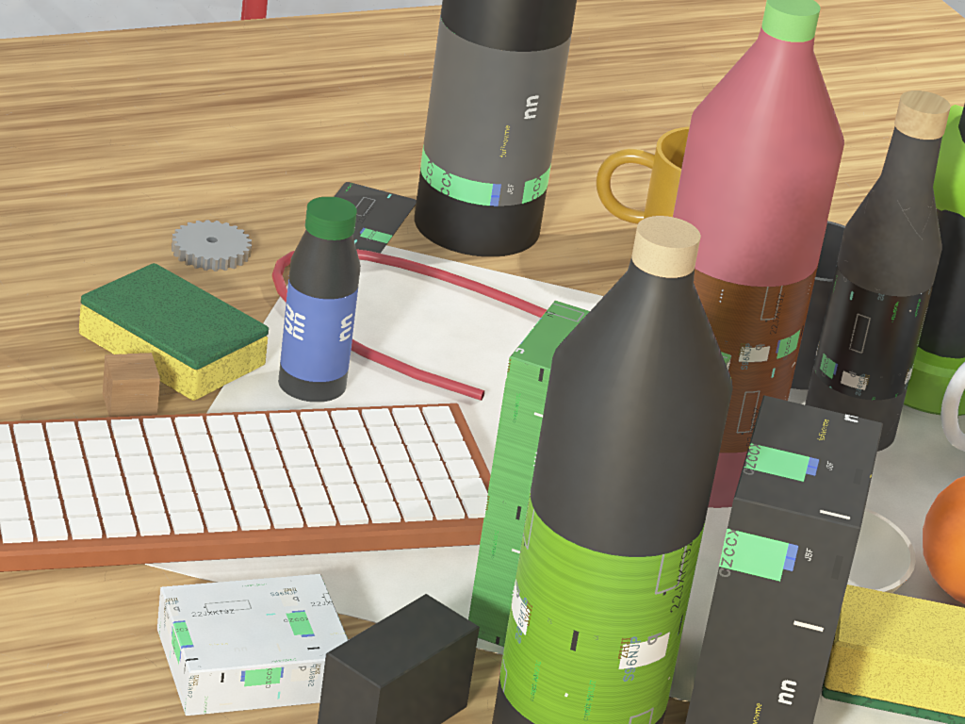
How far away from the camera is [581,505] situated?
1.325 metres

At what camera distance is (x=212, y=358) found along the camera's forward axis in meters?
1.673

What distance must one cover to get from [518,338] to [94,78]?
1.421ft

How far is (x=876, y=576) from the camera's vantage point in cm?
160.2

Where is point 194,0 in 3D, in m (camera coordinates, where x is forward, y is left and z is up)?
(4.151, 0.433, 0.543)

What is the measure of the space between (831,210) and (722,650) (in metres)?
0.644

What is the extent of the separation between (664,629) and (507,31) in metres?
0.547

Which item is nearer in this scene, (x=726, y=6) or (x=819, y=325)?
(x=819, y=325)

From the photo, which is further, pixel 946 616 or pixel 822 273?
pixel 822 273

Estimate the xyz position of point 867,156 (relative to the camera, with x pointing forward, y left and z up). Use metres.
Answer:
(2.078, -0.290, 0.154)

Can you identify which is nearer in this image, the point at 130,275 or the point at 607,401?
the point at 607,401

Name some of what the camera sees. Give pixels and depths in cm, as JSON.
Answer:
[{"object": "sponge", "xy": [174, 329], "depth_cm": 169.2}]

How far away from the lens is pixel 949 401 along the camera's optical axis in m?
1.676

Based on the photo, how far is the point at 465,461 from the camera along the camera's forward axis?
5.353 feet

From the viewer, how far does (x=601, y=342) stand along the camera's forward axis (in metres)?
1.299

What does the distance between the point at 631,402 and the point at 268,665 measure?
0.265 meters

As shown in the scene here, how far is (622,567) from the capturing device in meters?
1.336

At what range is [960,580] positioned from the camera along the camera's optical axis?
5.144ft
